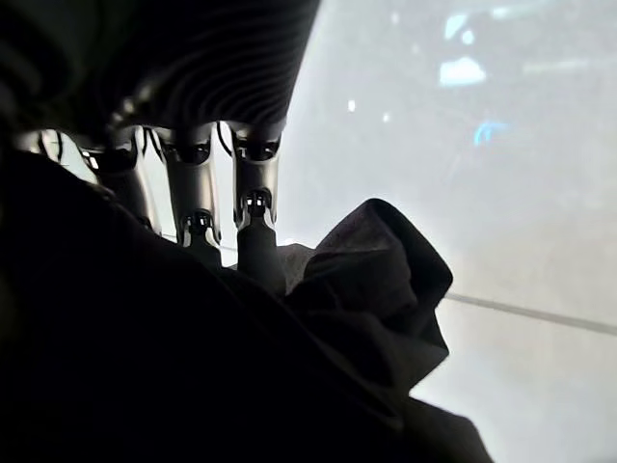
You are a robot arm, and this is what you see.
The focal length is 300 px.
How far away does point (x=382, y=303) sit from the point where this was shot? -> Measured from the camera, point (x=382, y=303) is 91 millimetres away.
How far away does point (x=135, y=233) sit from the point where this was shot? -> Measured from the camera, point (x=135, y=233) is 62 millimetres away.
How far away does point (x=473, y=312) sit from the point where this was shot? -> Measured from the camera, point (x=473, y=312) is 522 millimetres away.
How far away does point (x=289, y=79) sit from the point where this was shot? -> Measured from the camera, point (x=289, y=79) is 70 millimetres away.
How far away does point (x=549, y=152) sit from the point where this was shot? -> Measured from the camera, point (x=549, y=152) is 410 millimetres away.
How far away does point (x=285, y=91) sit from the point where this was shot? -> Measured from the camera, point (x=285, y=91) is 73 millimetres away.
